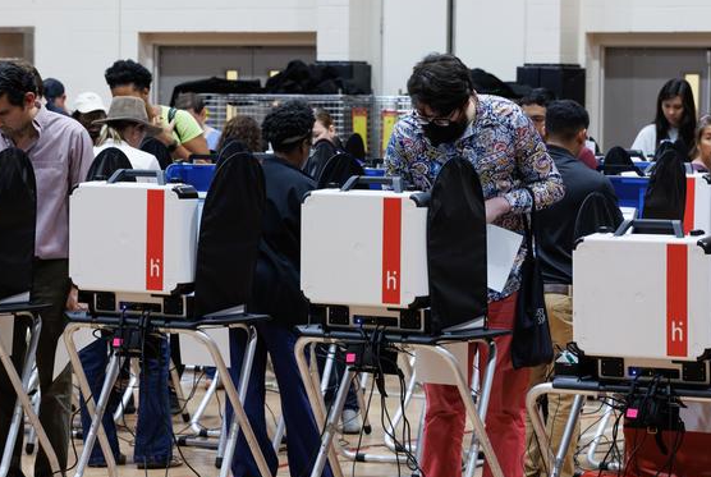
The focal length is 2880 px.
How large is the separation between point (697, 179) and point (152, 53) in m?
15.2

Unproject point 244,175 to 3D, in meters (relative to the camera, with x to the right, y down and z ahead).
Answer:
(-0.35, -0.20, 9.18)

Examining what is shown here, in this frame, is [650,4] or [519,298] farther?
[650,4]

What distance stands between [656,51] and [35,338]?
14920 mm

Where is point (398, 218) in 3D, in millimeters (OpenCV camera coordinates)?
(122, -58, 8225)

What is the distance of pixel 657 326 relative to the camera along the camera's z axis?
25.0ft

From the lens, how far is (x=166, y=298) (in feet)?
29.6

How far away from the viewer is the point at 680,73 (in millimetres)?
24084

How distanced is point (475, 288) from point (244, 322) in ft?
3.48

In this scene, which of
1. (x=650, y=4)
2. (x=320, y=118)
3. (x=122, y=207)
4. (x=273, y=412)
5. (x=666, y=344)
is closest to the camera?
(x=666, y=344)

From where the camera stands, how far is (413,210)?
27.0 ft

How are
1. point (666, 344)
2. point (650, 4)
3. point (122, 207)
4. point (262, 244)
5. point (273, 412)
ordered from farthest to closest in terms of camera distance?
point (650, 4)
point (273, 412)
point (262, 244)
point (122, 207)
point (666, 344)

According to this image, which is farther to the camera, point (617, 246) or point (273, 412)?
point (273, 412)

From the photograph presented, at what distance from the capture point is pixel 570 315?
415 inches

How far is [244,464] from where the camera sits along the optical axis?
11.2 meters

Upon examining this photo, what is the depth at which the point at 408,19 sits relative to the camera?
2441cm

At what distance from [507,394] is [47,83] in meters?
9.37

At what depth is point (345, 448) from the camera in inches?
501

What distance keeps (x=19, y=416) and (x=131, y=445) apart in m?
3.06

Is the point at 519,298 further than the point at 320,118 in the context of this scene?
No

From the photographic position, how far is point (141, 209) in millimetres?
8960

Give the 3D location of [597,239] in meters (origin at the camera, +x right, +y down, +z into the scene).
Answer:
(0.65, 0.00, 7.72)

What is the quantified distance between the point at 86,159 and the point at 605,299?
2934 millimetres
